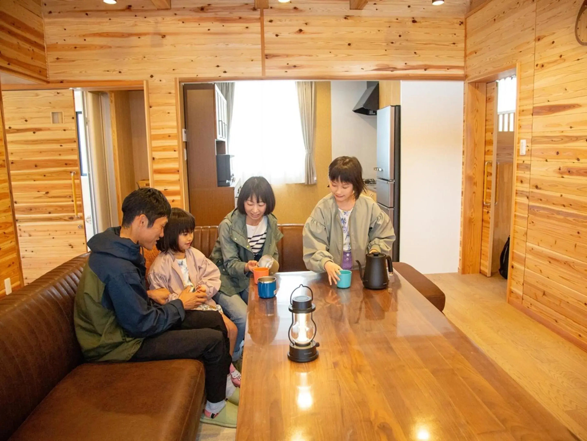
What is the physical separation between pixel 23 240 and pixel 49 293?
2.88 metres

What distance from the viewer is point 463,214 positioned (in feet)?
15.4

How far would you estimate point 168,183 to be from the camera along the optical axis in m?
4.36

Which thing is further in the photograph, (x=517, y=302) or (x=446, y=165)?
(x=446, y=165)

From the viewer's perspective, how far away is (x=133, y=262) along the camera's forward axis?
1944mm

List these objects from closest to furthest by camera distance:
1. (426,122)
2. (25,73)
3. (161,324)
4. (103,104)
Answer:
(161,324) → (25,73) → (426,122) → (103,104)

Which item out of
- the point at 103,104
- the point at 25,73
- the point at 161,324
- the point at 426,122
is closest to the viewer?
the point at 161,324

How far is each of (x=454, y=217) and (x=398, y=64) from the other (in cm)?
174

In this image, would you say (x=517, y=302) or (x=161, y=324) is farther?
(x=517, y=302)

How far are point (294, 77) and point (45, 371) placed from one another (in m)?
3.35

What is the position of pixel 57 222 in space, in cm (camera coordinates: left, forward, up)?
(234, 434, -2)

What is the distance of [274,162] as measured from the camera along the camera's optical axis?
7086 mm

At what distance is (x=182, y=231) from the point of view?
2324 millimetres

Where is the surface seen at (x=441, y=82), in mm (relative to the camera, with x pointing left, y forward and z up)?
(-1565, 4629, 1451)

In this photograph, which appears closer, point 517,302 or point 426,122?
point 517,302

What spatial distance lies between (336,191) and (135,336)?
1.24 m

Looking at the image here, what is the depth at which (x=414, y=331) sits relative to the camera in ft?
5.31

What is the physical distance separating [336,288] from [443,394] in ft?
3.06

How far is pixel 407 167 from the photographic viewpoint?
4.79 m

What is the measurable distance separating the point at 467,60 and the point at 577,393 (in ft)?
10.6

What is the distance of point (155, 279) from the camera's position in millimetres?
2363

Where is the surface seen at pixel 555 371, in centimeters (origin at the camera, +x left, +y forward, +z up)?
(-162, 271, -93)

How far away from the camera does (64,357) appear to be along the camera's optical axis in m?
1.88
